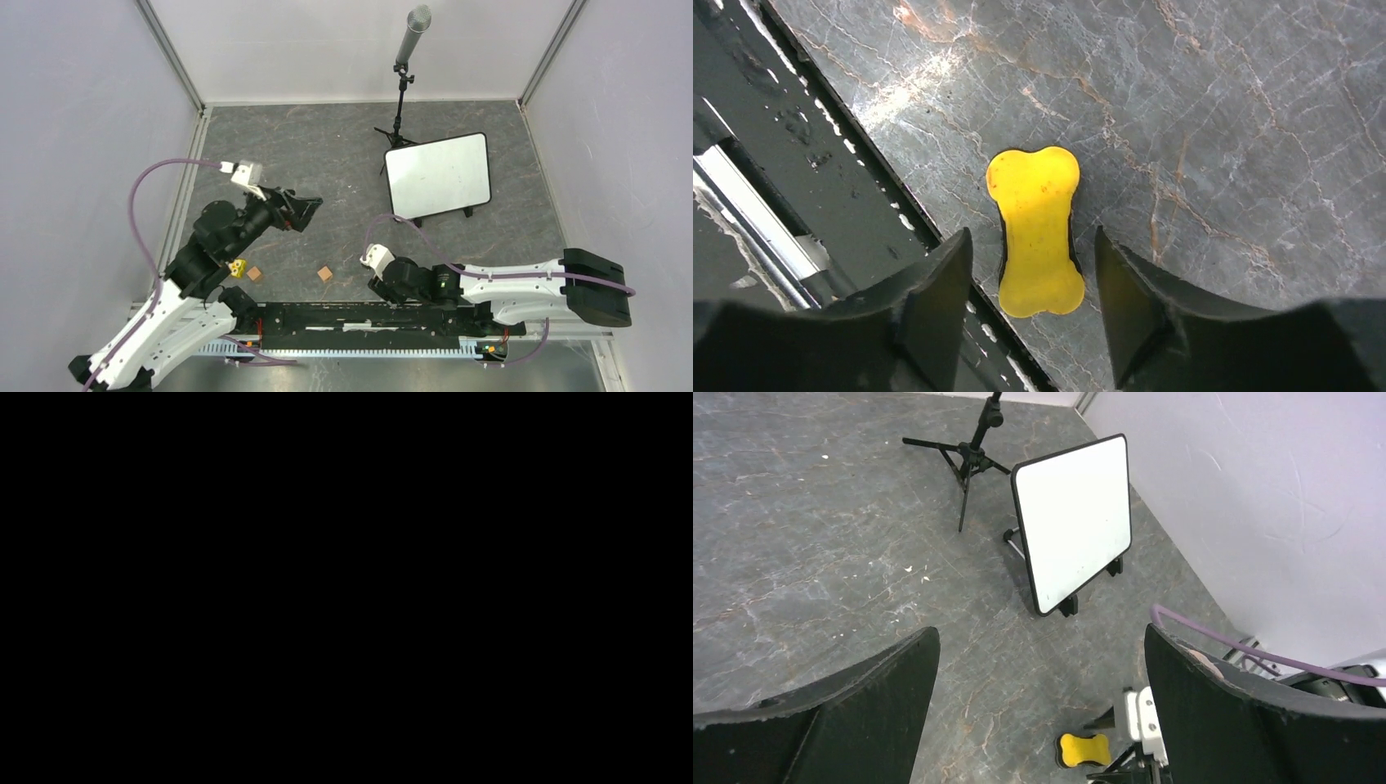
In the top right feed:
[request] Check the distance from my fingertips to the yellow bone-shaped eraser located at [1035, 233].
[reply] It measures 0.006 meters.
